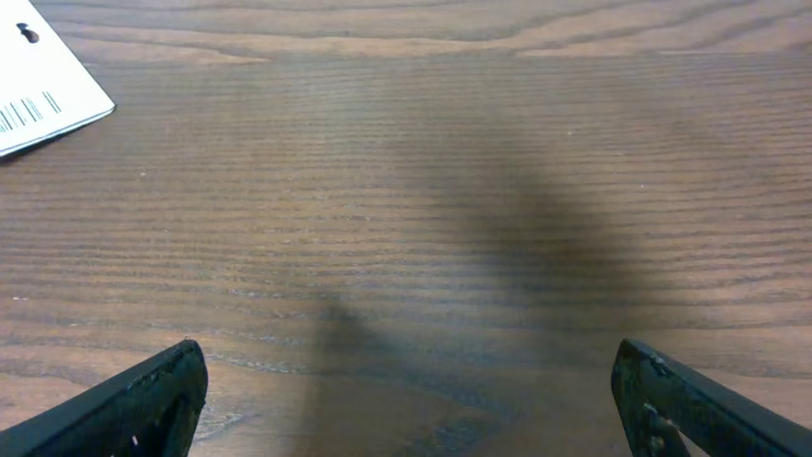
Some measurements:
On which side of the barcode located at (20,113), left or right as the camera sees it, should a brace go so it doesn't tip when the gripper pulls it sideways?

right

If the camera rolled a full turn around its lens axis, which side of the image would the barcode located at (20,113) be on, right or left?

left

